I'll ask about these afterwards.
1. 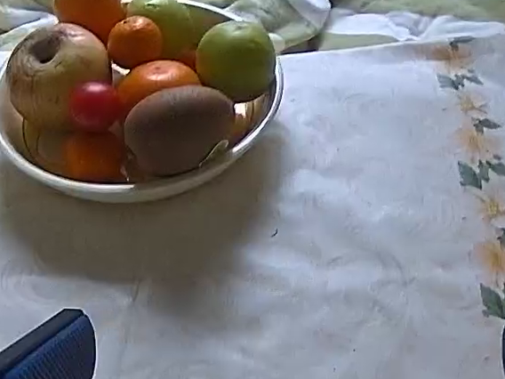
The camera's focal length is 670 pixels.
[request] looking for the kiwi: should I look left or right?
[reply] left
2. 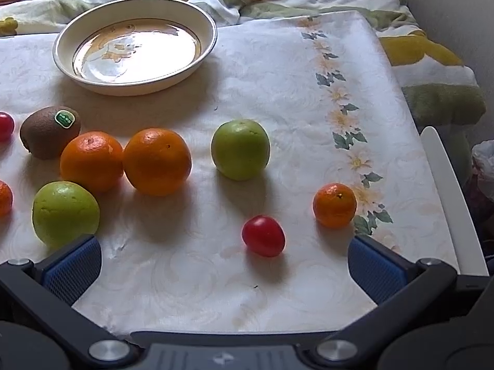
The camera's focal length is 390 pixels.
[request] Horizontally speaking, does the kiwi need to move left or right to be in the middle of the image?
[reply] right
